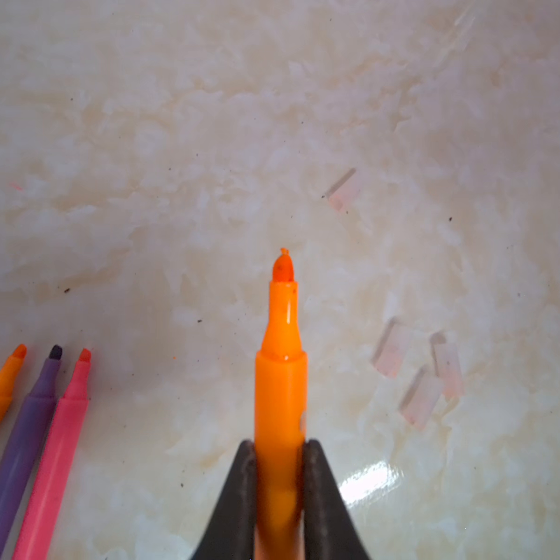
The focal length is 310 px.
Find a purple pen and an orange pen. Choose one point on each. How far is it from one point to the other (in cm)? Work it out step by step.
Purple pen: pixel (35, 413), depth ≈ 16.9 cm
Orange pen: pixel (281, 360), depth ≈ 8.4 cm
Difference in the image plane ≈ 14.0 cm
Depth difference = 16.9 − 8.4 = 8.5 cm
Distance = √(difference in the image plane² + depth difference²) = √(14.0² + 8.5²) = 16.4 cm
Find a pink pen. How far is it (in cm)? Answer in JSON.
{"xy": [38, 526], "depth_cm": 16.0}
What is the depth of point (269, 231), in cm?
23.6
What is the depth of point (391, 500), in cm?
21.6
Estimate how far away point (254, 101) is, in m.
0.26
